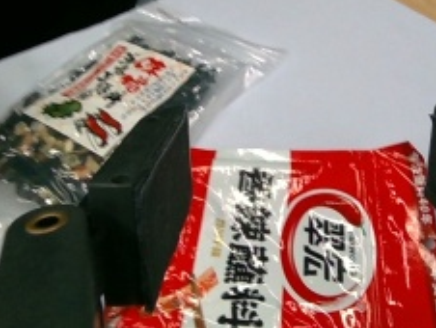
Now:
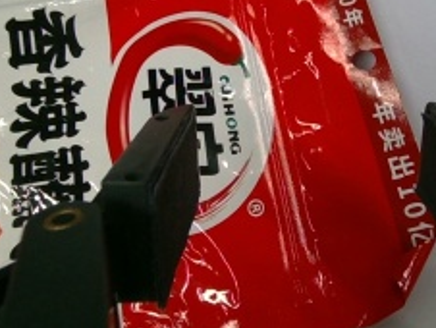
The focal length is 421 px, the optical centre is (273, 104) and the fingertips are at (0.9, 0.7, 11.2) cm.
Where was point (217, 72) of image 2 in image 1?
[347, 228]
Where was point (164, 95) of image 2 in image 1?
[317, 233]
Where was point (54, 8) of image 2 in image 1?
[264, 169]
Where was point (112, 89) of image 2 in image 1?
[287, 221]
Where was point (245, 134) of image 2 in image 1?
[359, 266]
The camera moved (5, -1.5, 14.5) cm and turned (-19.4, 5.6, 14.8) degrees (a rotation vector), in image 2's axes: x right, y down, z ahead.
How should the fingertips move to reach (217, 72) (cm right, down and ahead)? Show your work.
Same point in image 1: (347, 228)
Lens distortion: small
Without the rotation = (347, 228) rotated by (19.4, -5.6, -14.8) degrees = (313, 66)
Shift in x = 313 - 217 = 96 px
Pixels from centre = 313 - 273 = 40 px
Depth = (focal length * move right - pixels from centre * move ahead) / shift = (421 * 5 - 40 * 14.5) / 96 = (2105 - 580) / 96 = 1525 / 96 = 15.9 cm
Right of the camera = (x - centre x) * depth / focal length = (217 - 273) * 15.9 / 421 = -2.1 cm
Down from the camera = (y - centre y) * depth / focal length = (72 - 104) * 15.9 / 421 = -1.2 cm
From the fingertips = (right, down, depth) - fingertips = (-2.1, -1.2, 15.9) - (0.9, 0.7, 11.2) = (-3.0, -1.9, 4.7) cm
Between the fingers? no
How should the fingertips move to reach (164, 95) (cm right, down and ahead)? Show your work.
Same point in image 1: (317, 233)
Lens distortion: small
Without the rotation = (317, 233) rotated by (19.4, -5.6, -14.8) degrees = (287, 78)
Shift in x = 287 - 164 = 123 px
Pixels from centre = 287 - 273 = 14 px
Depth = (focal length * move right - pixels from centre * move ahead) / shift = (421 * 5 - 14 * 14.5) / 123 = (2105 - 203) / 123 = 1902 / 123 = 15.5 cm
Right of the camera = (x - centre x) * depth / focal length = (164 - 273) * 15.5 / 421 = -4.0 cm
Down from the camera = (y - centre y) * depth / focal length = (95 - 104) * 15.5 / 421 = -0.3 cm
From the fingertips = (right, down, depth) - fingertips = (-4.0, -0.3, 15.5) - (0.9, 0.7, 11.2) = (-4.9, -1.0, 4.3) cm
Between the fingers? no
